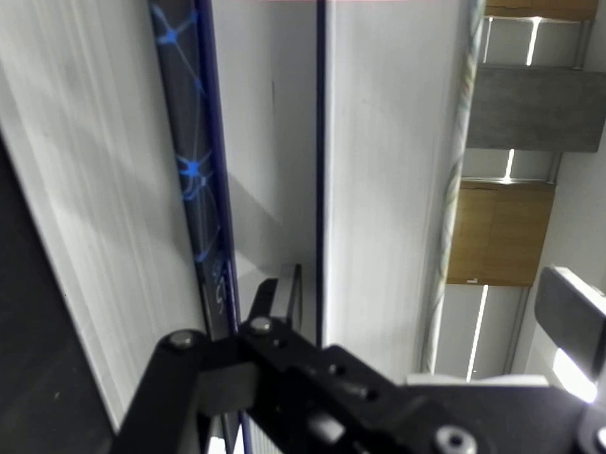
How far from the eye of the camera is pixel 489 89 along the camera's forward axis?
3.169 metres

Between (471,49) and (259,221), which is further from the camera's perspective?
(259,221)

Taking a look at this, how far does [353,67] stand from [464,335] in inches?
198.13

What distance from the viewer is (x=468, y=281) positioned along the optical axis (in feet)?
13.641

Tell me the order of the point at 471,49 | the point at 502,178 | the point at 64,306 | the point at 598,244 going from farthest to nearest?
the point at 502,178 → the point at 598,244 → the point at 64,306 → the point at 471,49

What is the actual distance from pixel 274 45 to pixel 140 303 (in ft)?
0.310

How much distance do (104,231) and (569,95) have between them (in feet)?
12.336

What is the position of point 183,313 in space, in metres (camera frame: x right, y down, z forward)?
(-0.040, 0.029, 0.149)

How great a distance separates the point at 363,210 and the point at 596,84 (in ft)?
12.486

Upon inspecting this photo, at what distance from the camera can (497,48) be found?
374.4 centimetres

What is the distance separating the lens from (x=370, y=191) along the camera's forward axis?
0.120m

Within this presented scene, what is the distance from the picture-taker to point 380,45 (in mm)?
103

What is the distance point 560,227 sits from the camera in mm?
3603

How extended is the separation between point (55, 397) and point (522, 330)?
196.17 inches

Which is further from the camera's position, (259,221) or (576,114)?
(576,114)

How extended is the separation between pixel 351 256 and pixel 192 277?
51 mm

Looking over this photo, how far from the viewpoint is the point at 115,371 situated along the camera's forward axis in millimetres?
166

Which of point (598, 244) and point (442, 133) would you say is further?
point (598, 244)

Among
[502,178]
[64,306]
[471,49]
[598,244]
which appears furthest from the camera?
[502,178]

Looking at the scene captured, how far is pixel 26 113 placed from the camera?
0.389ft

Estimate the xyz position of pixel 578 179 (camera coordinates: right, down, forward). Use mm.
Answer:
(2254, -391, 3384)

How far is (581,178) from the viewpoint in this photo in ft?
10.960

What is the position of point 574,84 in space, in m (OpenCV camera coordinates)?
(2.029, -1.069, 3.089)
